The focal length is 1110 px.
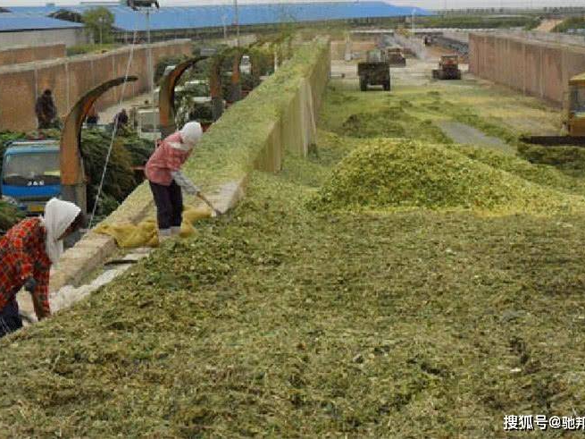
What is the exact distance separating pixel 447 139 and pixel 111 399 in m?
24.0

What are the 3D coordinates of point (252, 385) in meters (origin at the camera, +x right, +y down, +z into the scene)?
(-0.24, 0.99, 6.63)

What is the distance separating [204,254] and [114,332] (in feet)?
8.22

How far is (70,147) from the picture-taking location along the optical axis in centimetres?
1451

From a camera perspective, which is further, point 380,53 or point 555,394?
point 380,53

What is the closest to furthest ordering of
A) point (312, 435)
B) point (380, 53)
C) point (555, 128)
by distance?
point (312, 435), point (555, 128), point (380, 53)

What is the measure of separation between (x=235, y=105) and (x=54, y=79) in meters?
20.8

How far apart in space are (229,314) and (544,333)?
2.44 metres

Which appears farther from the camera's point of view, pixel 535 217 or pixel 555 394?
pixel 535 217

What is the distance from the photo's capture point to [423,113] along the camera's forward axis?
1551 inches

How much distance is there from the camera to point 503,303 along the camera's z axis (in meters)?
9.17

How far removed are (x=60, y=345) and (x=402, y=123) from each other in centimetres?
2623

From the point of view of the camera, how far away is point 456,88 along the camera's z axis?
182ft

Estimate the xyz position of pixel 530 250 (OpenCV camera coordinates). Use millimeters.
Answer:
(2402, 315, 11222)

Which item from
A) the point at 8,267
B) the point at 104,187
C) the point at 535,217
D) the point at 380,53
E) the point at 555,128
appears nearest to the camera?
the point at 8,267

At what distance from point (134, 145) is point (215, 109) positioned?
707 centimetres

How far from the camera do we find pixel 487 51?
65.0 metres

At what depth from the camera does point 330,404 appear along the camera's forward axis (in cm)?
655

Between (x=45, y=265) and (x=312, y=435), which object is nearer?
(x=312, y=435)

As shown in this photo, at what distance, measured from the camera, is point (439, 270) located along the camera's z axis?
10310mm

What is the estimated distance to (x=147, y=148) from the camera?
2194cm

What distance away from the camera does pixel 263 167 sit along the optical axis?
18.0 m

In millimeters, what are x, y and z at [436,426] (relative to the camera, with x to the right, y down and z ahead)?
(802, 1151, 6217)
